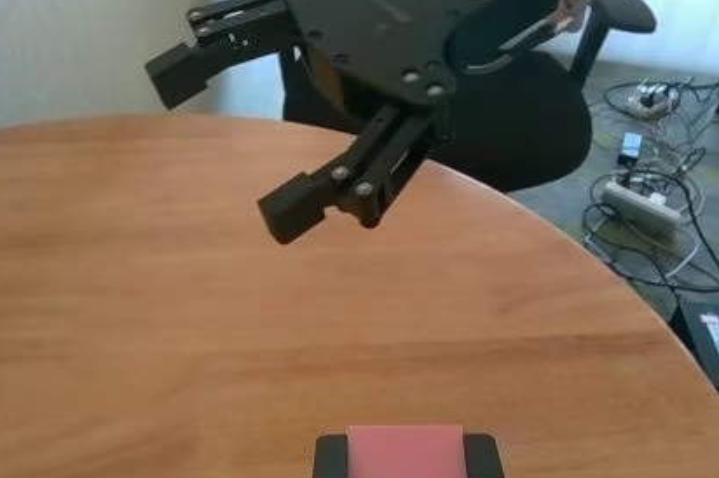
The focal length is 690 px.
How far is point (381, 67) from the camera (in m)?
0.229
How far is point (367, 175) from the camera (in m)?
0.214
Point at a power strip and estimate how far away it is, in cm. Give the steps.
Pixel: (657, 218)
Edges: (602, 194), (680, 226)
Span in pixels = sqrt((680 - 602)^2 + (226 - 194)^2) = 84 px
Actual span: about 18.6 cm
Depth = focal length * actual span / span in pixels = 690 * 18.6 / 84 = 152.8 cm
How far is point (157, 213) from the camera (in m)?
0.407
